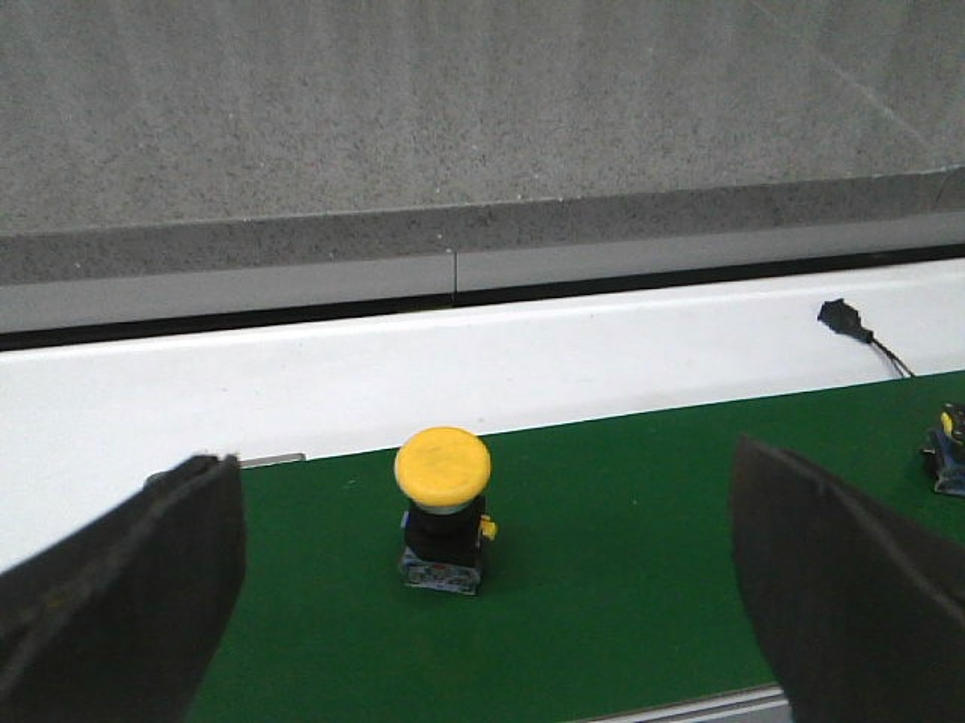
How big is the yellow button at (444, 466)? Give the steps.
Actual span ≈ 3.7 cm
Edges: (395, 466), (490, 466)
Apparent span = 490 - 395 = 95 px
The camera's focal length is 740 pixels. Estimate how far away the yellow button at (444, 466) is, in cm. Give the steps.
Depth = focal length × actual span / apparent span = 740 × 3.7 / 95 = 28.8 cm
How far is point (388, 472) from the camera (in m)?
0.376
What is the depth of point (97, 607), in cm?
7.1
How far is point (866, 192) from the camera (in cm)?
56.2
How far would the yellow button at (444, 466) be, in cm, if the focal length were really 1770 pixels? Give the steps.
Depth = focal length × actual span / apparent span = 1770 × 3.7 / 95 = 68.9 cm
